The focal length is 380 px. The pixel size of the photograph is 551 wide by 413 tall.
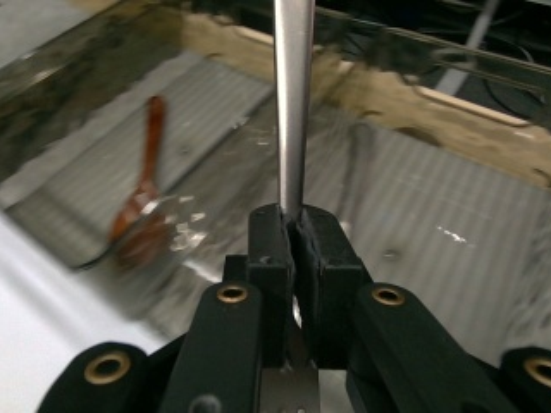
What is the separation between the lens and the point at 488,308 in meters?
0.23

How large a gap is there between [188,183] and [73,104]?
186mm

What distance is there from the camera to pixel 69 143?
30.8 centimetres

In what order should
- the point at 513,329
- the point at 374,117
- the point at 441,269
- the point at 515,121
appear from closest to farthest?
the point at 513,329 < the point at 441,269 < the point at 515,121 < the point at 374,117

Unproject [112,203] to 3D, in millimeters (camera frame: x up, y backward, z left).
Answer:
(2, -277, 124)

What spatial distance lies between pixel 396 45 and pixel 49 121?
28.3cm

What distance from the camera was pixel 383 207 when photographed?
0.892 feet

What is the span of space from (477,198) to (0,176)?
0.37 m

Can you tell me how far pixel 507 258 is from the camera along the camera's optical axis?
0.811ft

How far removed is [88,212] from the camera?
10.72 inches

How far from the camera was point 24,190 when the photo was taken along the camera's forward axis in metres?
0.28

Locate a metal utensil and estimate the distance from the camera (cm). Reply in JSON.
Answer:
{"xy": [291, 104], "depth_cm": 8.9}

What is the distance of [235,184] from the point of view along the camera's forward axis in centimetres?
24.4

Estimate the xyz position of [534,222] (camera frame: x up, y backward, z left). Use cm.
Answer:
(-1.1, -26.3, -17.4)

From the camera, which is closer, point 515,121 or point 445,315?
point 445,315

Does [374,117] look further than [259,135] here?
Yes

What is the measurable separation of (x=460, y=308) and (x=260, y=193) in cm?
13.7

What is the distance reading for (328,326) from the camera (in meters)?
0.08
